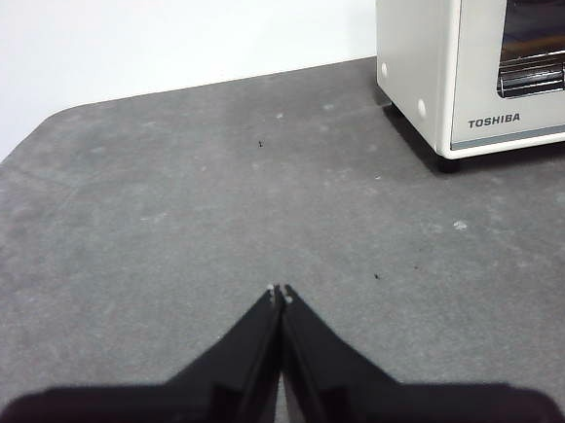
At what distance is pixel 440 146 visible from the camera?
36.8 cm

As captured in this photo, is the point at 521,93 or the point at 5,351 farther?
the point at 521,93

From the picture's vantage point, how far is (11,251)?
1.286ft

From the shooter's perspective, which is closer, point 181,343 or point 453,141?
point 181,343

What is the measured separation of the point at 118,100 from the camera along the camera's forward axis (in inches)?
28.89

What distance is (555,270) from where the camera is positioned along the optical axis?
0.284m

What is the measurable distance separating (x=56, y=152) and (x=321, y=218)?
15.64 inches

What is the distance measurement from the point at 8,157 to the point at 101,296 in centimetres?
37.9

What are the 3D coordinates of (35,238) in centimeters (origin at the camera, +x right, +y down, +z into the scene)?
(-22.5, 2.5, 40.4)

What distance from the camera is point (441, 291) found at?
28.3cm

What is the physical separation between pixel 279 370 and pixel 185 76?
27.27 inches

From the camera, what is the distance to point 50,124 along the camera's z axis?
677mm

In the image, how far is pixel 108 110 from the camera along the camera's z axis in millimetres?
696

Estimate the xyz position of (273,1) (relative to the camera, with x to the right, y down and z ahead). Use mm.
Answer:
(-14, -324, 684)

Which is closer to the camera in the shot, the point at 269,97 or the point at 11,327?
the point at 11,327

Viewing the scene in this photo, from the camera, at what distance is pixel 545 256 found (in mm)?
295

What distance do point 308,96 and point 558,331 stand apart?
0.453 metres

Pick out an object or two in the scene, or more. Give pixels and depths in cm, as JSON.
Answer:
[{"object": "table", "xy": [205, 210], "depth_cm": 40.5}]
